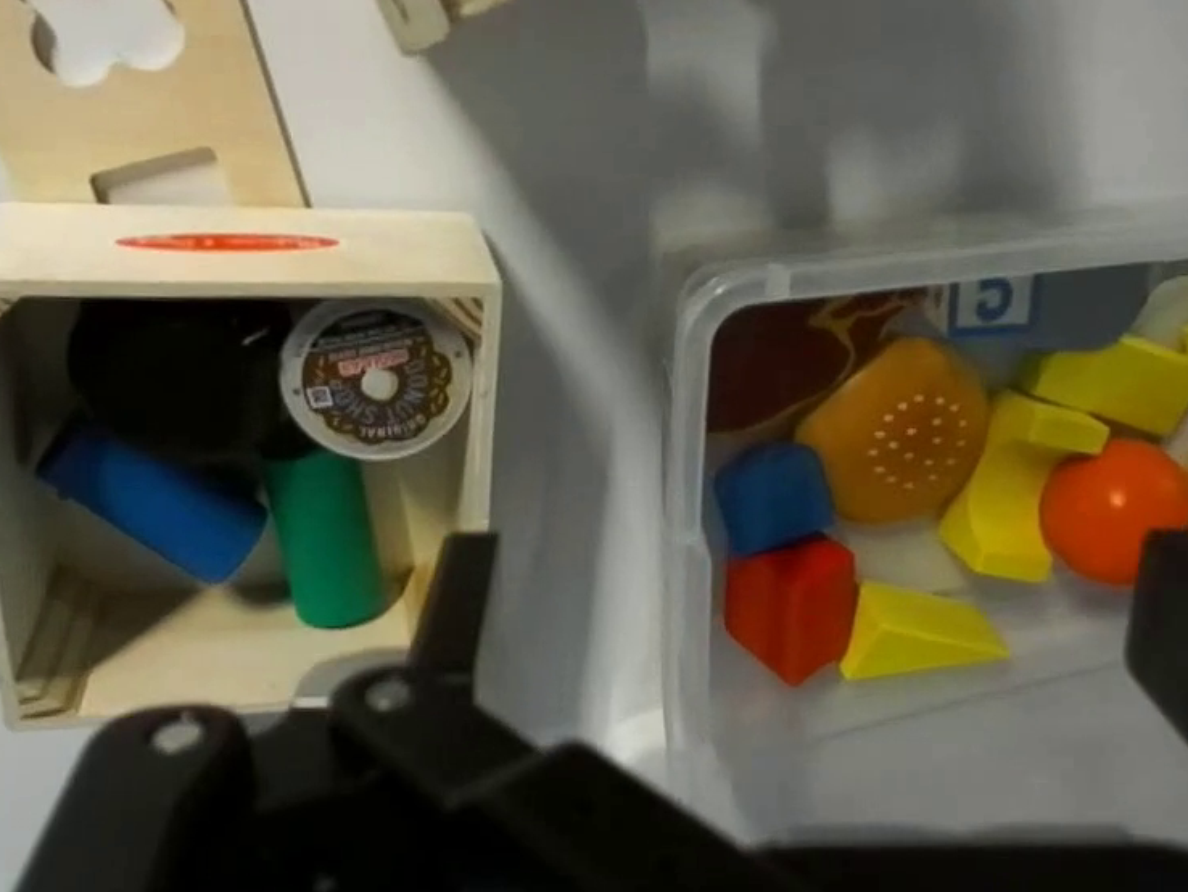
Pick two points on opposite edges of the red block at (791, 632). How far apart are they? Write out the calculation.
Actual size ≈ 4.7 cm
Opposite edges: (791, 546), (791, 685)
Apparent size = 685 - 546 = 139 px
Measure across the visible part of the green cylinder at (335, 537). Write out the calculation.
Actual size ≈ 2.8 cm
Opposite edges: (281, 548), (372, 530)
Apparent size = sqrt((372 - 281)^2 + (548 - 530)^2) = 93 px
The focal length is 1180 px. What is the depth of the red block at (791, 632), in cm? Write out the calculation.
Distance = focal length * actual size / apparent size = 1180 * 4.7 / 139 = 39.9 cm
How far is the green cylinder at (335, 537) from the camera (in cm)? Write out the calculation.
Distance = focal length * actual size / apparent size = 1180 * 2.8 / 93 = 35.5 cm
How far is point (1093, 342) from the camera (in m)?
0.395
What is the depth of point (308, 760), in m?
0.112
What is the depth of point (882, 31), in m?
0.358
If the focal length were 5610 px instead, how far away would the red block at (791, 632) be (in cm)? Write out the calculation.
Distance = focal length * actual size / apparent size = 5610 * 4.7 / 139 = 189.7 cm
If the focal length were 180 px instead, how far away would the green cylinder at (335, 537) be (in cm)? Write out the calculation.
Distance = focal length * actual size / apparent size = 180 * 2.8 / 93 = 5.4 cm
